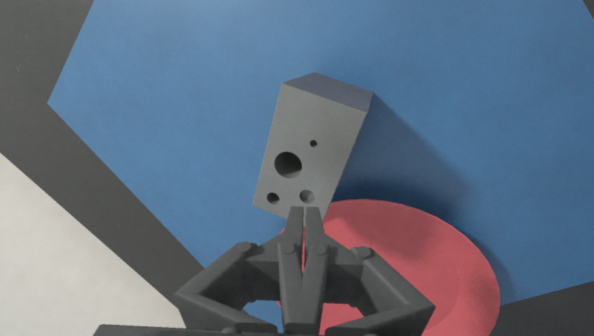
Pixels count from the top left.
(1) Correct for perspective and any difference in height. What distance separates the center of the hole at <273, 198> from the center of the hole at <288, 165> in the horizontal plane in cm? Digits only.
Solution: 2.6
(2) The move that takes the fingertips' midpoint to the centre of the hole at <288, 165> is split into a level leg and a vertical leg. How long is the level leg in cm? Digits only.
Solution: 2.4
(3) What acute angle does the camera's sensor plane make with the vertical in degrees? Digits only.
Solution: 61
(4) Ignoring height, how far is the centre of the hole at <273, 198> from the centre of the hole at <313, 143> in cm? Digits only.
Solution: 4.6
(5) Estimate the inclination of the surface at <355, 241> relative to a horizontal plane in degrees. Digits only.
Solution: 0
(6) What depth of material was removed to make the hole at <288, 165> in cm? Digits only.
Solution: 2.4
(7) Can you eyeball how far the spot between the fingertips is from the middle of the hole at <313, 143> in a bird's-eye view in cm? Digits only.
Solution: 2.6
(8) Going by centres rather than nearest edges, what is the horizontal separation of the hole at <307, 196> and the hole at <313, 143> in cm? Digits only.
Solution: 3.4
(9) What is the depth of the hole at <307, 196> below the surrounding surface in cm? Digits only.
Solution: 0.4
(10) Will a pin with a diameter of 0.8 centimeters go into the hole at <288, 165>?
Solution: yes
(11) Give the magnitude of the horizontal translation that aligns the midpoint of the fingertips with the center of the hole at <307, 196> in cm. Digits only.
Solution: 1.2
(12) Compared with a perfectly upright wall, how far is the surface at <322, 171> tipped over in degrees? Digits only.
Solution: 90
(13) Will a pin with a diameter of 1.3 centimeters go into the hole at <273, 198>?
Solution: no
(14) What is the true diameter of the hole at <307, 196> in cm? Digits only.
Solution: 1.0
